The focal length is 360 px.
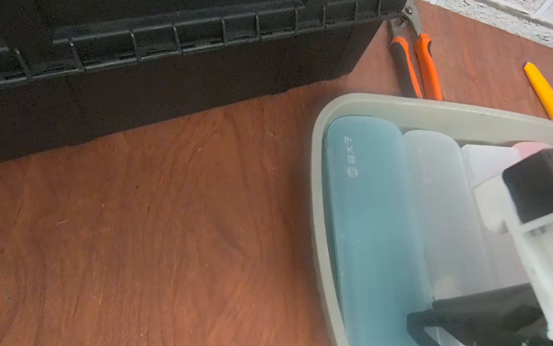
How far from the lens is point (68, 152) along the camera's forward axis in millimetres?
322

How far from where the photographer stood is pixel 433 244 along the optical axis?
1.042 ft

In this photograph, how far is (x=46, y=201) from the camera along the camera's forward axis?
0.989 ft

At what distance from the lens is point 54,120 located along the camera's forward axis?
0.286 m

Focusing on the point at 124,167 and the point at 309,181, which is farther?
the point at 124,167

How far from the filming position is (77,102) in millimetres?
278

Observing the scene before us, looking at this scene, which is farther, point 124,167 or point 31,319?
point 124,167

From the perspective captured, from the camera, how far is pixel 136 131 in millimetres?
342

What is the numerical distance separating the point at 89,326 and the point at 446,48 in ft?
1.678

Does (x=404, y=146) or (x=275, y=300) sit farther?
(x=404, y=146)

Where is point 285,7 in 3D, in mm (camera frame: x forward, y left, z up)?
(282, -9, 111)

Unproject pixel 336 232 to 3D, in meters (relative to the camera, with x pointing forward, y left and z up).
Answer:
(0.302, -0.053, -0.050)

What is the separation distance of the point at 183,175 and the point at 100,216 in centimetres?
7.0

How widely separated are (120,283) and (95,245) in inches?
1.34

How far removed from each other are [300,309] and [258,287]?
0.134ft

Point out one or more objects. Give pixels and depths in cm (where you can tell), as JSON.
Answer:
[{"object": "storage box", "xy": [318, 232], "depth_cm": 26.3}, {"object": "pencil case", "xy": [370, 254], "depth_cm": 30.0}, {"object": "clear case", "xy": [444, 210]}]

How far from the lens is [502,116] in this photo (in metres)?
0.367

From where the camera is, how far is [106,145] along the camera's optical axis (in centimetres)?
33.1
